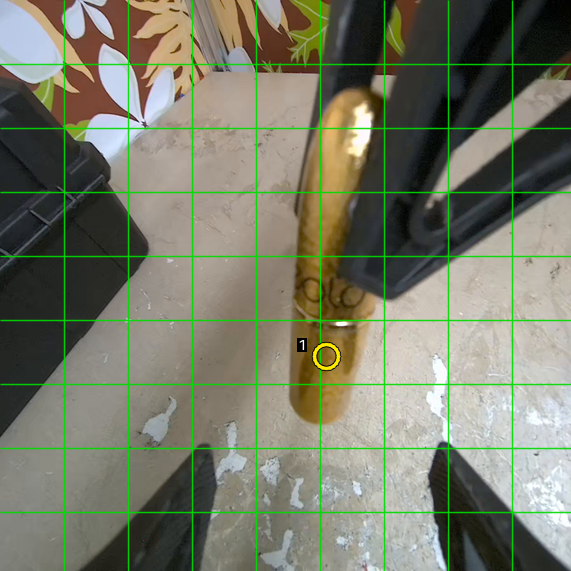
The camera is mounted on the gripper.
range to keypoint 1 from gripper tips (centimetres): 4.0
